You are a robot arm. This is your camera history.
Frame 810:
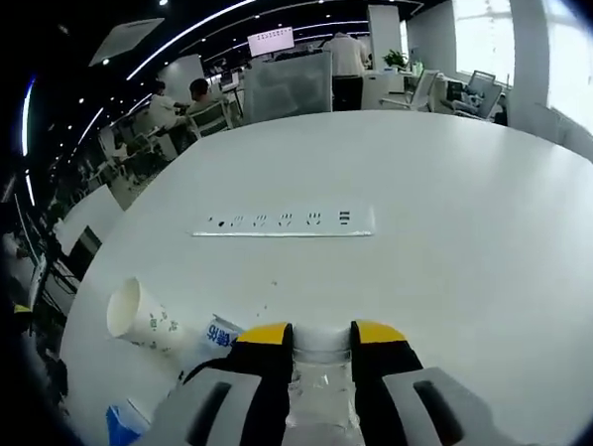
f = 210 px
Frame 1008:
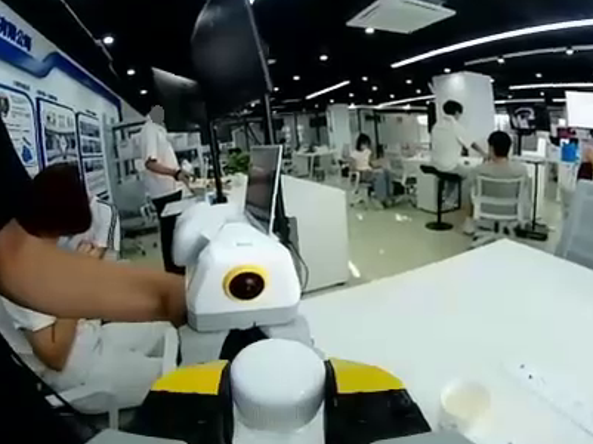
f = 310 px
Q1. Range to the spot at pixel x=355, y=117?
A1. 563.1 centimeters

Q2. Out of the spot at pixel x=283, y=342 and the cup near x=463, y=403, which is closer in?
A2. the spot at pixel x=283, y=342

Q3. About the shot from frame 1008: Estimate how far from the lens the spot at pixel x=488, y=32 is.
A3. 324.8 centimeters

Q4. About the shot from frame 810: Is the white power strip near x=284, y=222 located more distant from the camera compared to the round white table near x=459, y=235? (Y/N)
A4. Y

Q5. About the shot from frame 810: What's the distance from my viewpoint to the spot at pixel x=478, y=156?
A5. 33.8 centimeters

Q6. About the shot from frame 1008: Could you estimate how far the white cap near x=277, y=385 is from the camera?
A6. 9.3 centimeters

